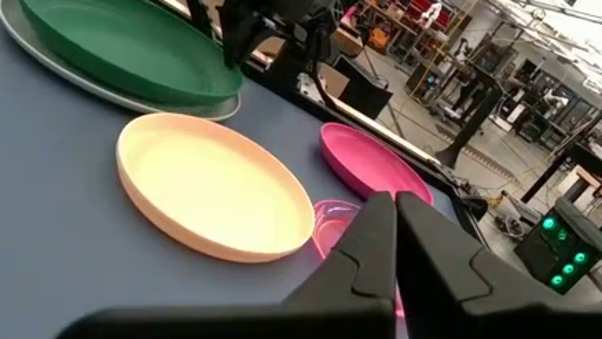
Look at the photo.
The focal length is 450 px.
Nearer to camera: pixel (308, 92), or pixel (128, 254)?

pixel (128, 254)

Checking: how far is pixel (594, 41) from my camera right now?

3.951 m

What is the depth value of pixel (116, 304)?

0.266 m

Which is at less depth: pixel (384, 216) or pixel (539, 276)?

pixel (384, 216)

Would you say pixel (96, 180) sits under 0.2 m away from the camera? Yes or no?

no

